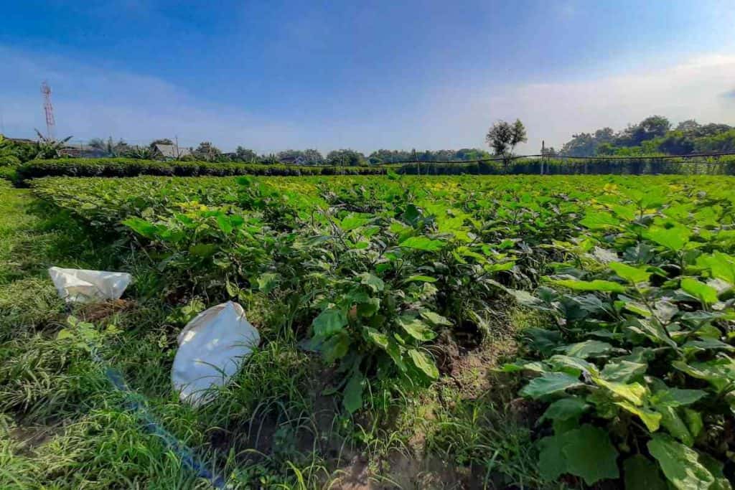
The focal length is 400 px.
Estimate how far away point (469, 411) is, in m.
2.032
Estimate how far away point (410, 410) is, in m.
2.027
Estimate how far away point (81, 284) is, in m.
2.502
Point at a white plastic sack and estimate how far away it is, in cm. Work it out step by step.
Position in the image: (212, 351)
Edges: (180, 399), (242, 307)
Apparent size = √((242 - 180)² + (399 - 307)²) = 111 px
Real size ≈ 60.0 cm
Depth = focal length · real size / apparent size = 400 · 60.0 / 111 = 216.2 cm
